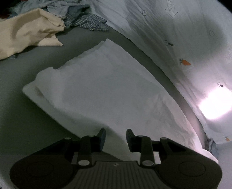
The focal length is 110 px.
Judging by eye, the pale carrot-print sheet at [185, 43] is 38.4 cm from the camera.
The surface at [43, 122] appears at a camera distance of 14.2 cm.
Measured from the camera, the surface at [193, 67] is 43.9 cm away.
